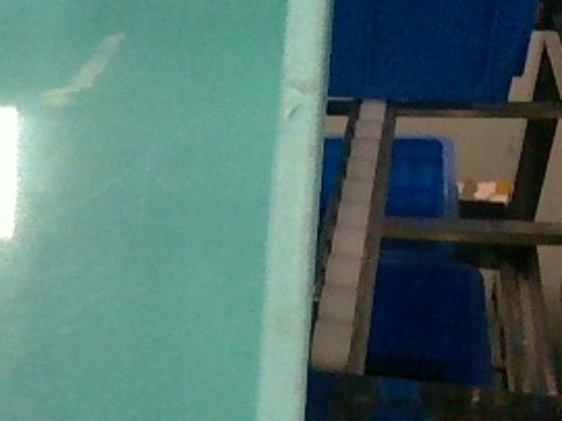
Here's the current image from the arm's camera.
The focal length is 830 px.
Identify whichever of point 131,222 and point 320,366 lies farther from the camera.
Point 320,366.
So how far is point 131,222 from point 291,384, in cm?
10.9cm.
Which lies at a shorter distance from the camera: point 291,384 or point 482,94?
Point 291,384.
